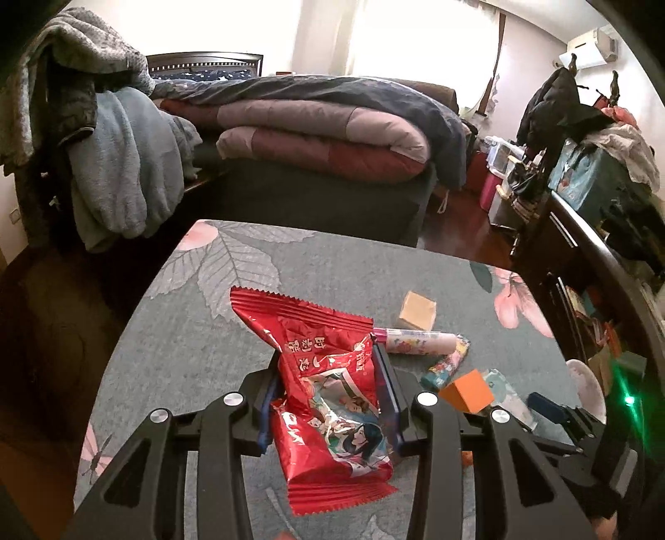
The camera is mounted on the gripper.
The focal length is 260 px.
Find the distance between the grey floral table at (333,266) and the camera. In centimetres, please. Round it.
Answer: Close to 32cm.
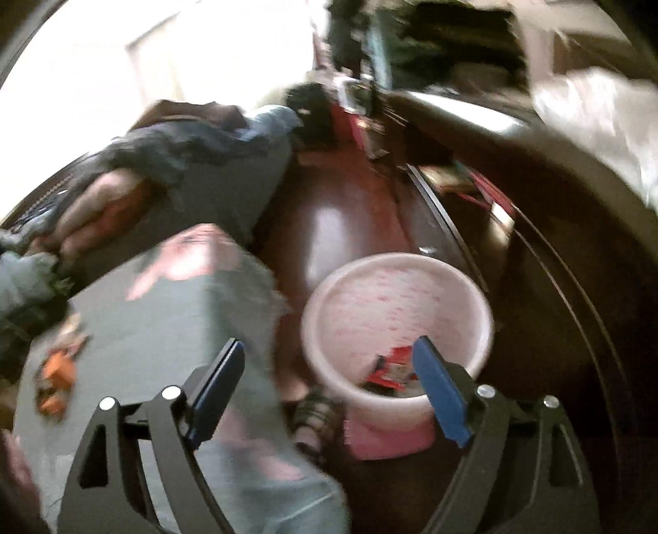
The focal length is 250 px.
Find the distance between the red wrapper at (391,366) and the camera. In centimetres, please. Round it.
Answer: Close to 45cm.
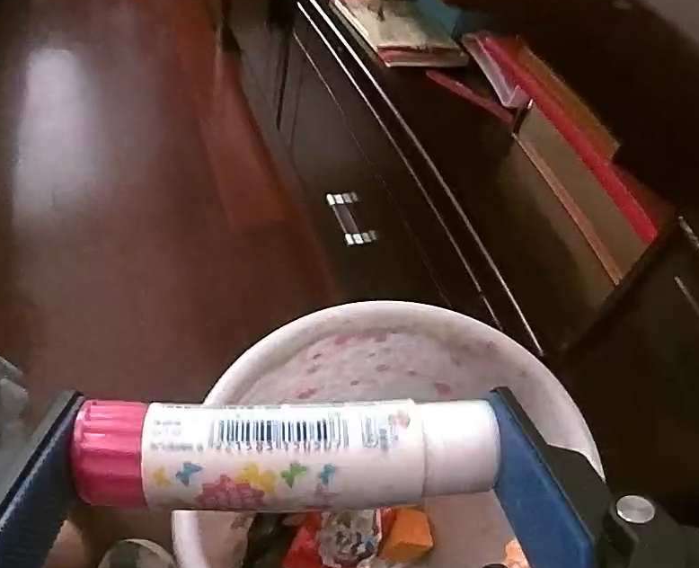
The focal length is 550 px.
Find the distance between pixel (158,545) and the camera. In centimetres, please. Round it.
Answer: Close to 57cm.
